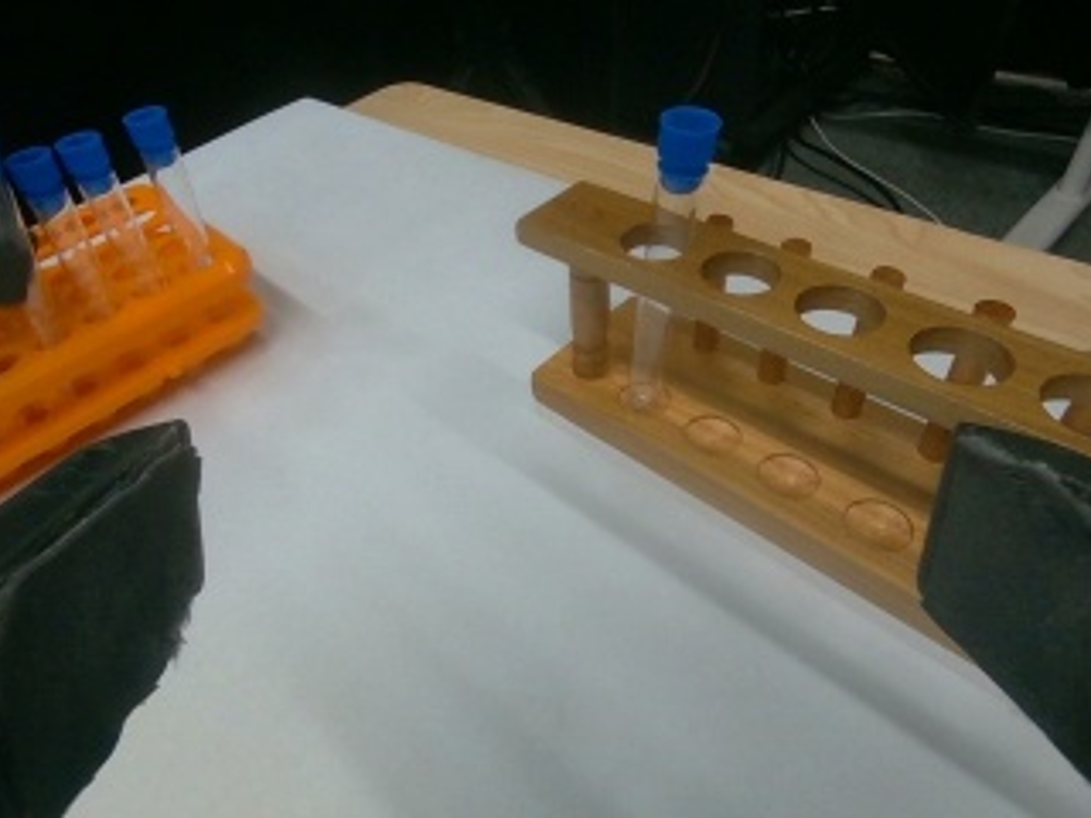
Going sideways from the left border of the picture to the blue-capped test tube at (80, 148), would the path cross the blue cap at (693, 124)'s horizontal position? Answer: No.
Someone directly in front of the camera, looking back at it, wants to face the blue-capped test tube. Should they turn right or left? Answer: Right.
